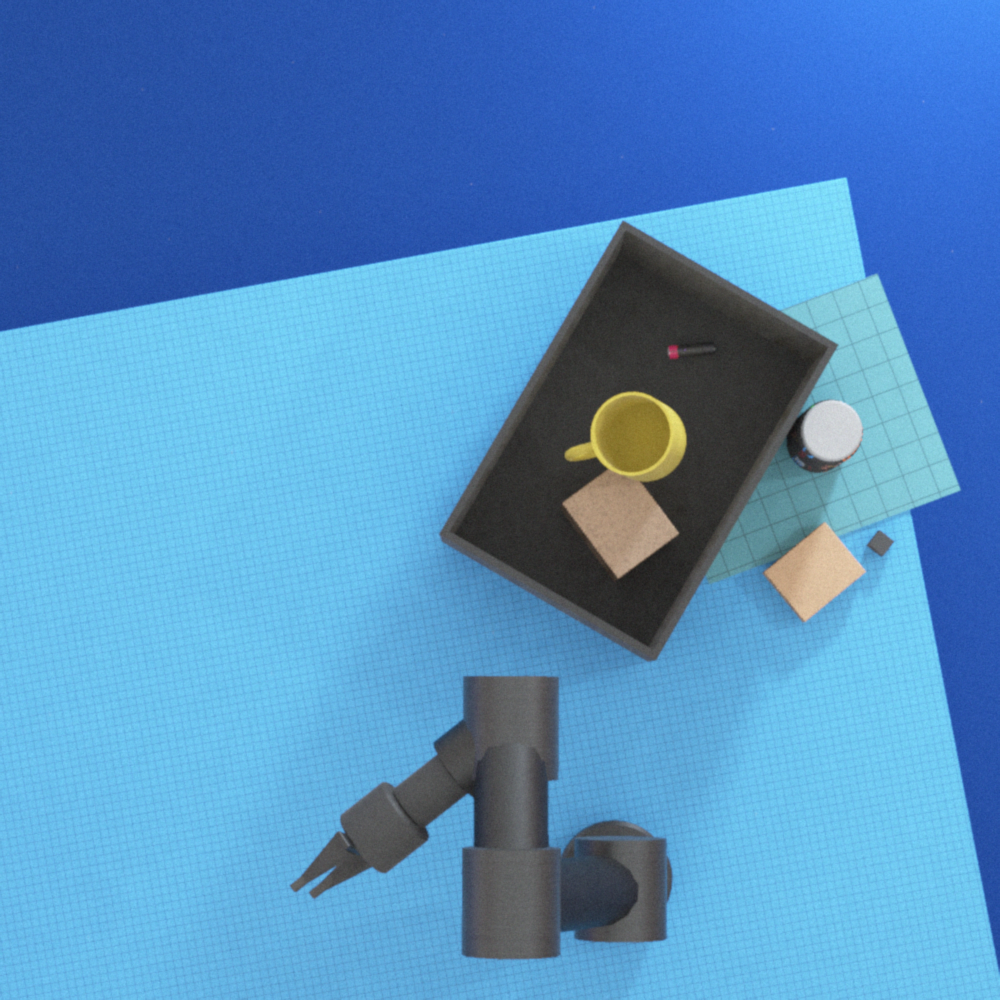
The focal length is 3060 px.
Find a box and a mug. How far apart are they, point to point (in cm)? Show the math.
Box: pixel (618, 522), depth ≈ 324.0 cm
Mug: pixel (634, 437), depth ≈ 323.8 cm
Difference in the image plane ≈ 9.2 cm
Depth difference = 324.0 - 323.8 = 0.2 cm
Distance = √(difference in the image plane² + depth difference²) = √(9.2² + 0.2²) = 9.2 cm
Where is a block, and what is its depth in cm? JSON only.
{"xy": [880, 543], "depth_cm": 332.4}
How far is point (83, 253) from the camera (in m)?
3.980
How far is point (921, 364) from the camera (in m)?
3.973
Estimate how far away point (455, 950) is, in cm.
331.7
